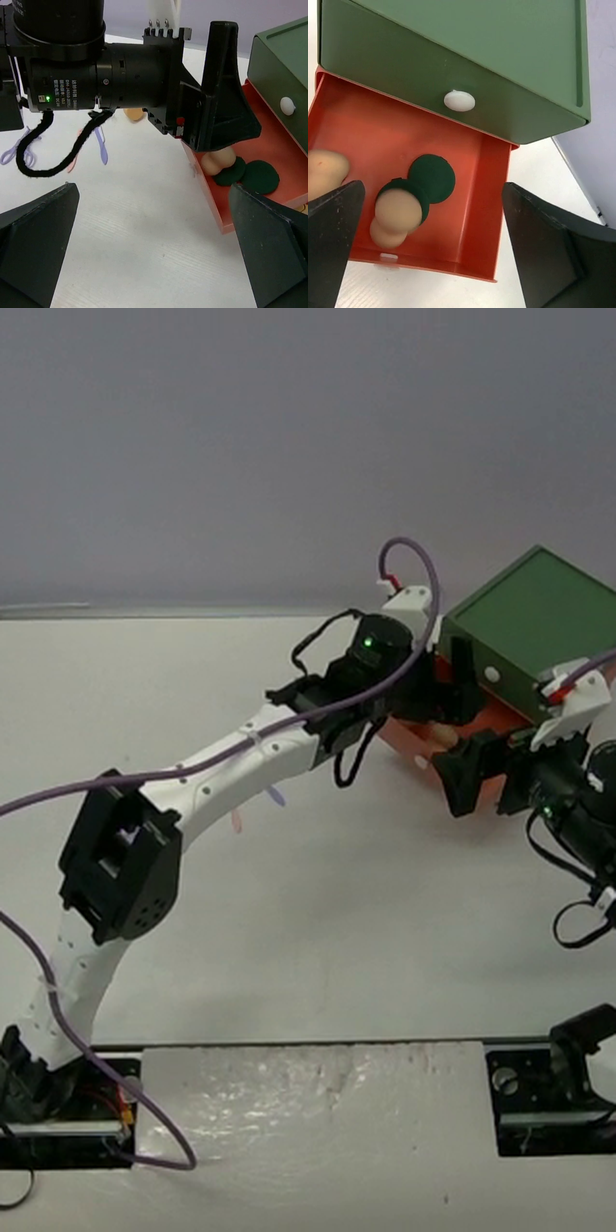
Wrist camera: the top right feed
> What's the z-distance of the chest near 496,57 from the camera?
~149 millimeters
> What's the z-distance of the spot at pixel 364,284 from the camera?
~271 millimeters
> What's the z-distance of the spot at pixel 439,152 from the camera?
~275 millimeters
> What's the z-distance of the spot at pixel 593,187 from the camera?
~571 millimeters
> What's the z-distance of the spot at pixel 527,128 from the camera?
~203 millimeters
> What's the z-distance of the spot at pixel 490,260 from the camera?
~235 millimeters
